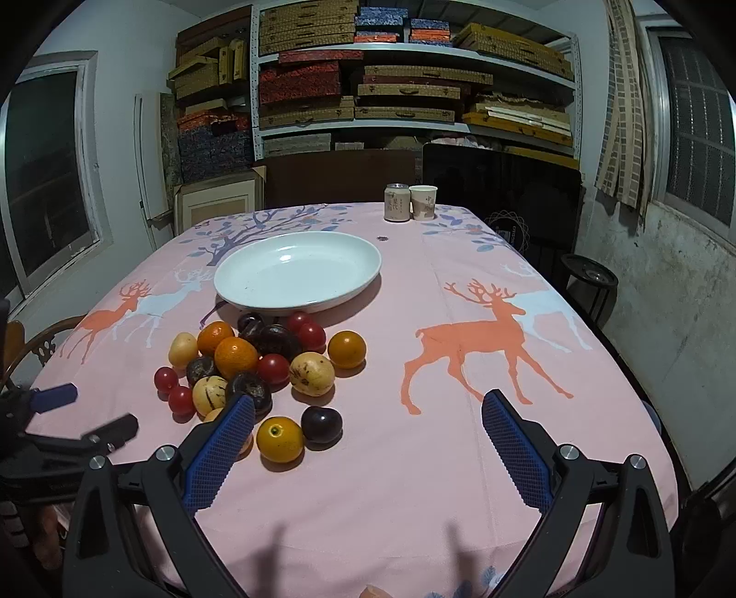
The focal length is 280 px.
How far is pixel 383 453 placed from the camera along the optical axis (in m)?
0.202

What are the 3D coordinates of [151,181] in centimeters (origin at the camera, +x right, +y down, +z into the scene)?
(-130.9, -78.8, 117.8)

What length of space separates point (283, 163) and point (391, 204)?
3.397 feet

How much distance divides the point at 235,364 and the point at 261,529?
0.147 metres

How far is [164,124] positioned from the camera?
43.75 inches

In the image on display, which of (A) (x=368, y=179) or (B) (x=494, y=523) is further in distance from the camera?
(A) (x=368, y=179)

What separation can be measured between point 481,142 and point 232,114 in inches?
68.32

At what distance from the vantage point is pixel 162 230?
1.376 m

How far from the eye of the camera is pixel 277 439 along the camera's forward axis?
178 mm

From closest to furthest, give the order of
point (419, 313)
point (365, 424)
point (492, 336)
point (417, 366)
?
point (365, 424), point (417, 366), point (492, 336), point (419, 313)

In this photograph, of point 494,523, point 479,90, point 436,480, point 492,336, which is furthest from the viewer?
point 479,90

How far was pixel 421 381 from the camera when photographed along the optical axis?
10.44 inches

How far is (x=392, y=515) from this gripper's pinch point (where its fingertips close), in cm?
10.7

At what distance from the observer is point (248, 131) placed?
4.304 feet

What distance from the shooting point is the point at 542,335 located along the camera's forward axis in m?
0.305

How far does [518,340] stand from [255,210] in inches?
58.98

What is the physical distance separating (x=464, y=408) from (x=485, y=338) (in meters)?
0.108

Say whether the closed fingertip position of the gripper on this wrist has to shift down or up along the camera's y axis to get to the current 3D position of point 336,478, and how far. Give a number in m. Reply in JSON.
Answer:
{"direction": "down", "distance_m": 0.085}

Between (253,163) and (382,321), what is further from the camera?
(253,163)

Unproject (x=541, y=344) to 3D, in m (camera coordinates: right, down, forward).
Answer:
(0.204, 0.036, 0.292)

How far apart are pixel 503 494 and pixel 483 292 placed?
0.293 meters

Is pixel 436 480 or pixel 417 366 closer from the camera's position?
pixel 436 480

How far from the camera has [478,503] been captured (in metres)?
0.159

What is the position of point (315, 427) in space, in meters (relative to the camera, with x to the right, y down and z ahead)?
(-0.041, 0.086, 0.201)

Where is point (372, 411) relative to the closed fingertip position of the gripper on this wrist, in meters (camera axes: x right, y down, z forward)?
(0.001, 0.049, 0.108)

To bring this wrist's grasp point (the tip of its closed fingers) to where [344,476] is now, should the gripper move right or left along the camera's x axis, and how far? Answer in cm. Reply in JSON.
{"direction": "left", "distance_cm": 2.0}

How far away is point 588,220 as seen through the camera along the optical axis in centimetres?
129.9
